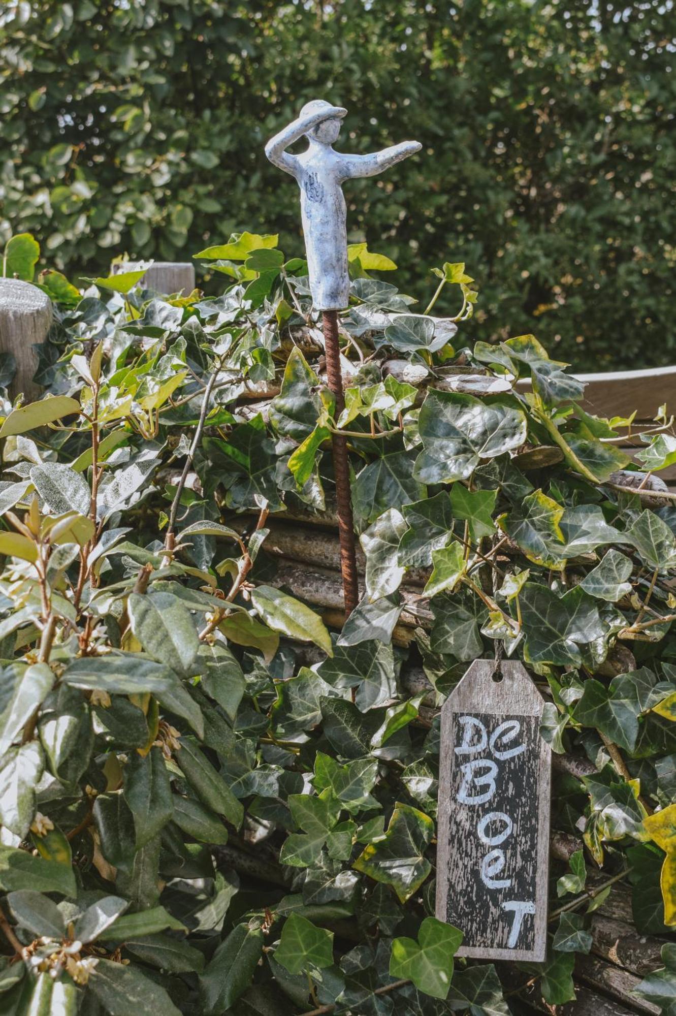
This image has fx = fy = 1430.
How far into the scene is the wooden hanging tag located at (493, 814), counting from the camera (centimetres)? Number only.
118.5
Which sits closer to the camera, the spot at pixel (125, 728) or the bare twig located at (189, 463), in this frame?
spot at pixel (125, 728)
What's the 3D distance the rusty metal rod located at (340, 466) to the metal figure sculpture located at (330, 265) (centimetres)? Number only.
16.9
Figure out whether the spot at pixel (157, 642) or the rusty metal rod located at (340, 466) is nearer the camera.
spot at pixel (157, 642)
